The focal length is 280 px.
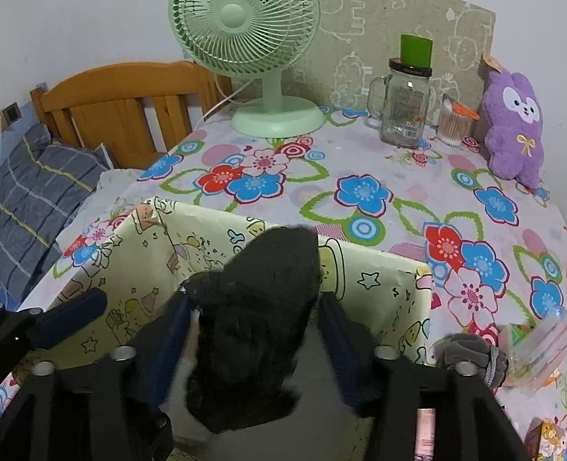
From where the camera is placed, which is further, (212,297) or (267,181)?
(267,181)

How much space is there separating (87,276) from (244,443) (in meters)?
0.149

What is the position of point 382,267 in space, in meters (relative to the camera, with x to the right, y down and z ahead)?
(0.055, 0.020, 0.149)

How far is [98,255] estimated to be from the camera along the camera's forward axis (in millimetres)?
150

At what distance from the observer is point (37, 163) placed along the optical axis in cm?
69.3

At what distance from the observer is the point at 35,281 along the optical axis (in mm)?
551

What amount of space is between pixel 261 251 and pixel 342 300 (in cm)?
7.9

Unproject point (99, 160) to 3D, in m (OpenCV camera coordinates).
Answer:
(-0.603, -0.234, 0.771)

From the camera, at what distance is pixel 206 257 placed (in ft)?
0.647

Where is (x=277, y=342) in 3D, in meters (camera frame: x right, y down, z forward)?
(-0.002, 0.039, 0.093)

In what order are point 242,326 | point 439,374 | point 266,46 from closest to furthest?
point 439,374
point 242,326
point 266,46

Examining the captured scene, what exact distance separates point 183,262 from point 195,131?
1.145 feet

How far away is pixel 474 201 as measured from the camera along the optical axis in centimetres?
33.3

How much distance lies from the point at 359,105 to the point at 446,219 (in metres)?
0.342

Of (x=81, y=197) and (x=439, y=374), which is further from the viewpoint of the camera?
(x=81, y=197)

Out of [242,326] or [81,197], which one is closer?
[242,326]

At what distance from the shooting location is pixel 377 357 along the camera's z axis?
0.076 meters

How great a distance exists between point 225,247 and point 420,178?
0.314 metres

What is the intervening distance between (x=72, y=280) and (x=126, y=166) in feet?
2.834

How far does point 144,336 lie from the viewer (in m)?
0.080

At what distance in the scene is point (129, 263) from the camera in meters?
0.175

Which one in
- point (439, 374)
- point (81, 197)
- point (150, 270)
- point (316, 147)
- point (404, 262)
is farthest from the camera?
point (81, 197)

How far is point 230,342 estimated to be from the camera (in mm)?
89
